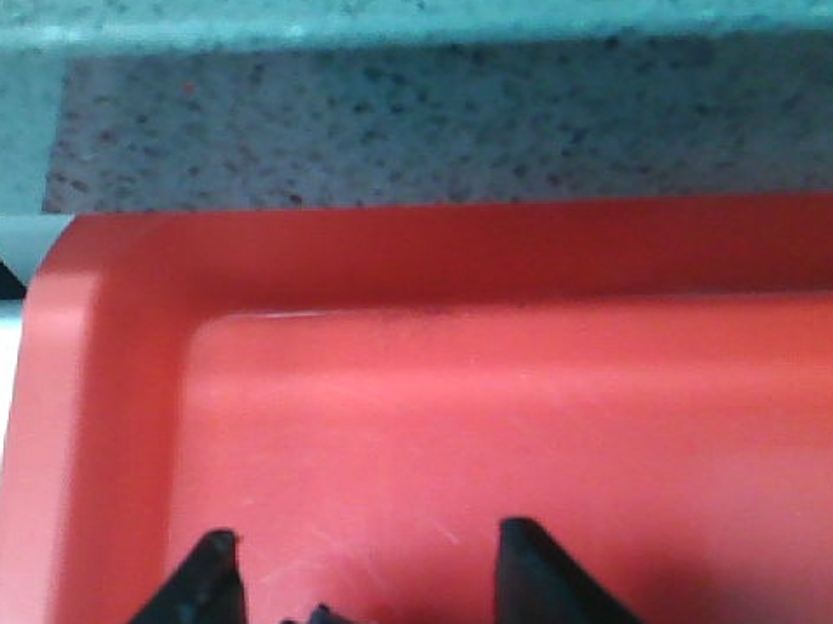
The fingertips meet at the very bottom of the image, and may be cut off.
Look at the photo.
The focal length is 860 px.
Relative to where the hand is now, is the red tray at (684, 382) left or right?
Right
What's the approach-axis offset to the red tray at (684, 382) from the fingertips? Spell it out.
Seven centimetres
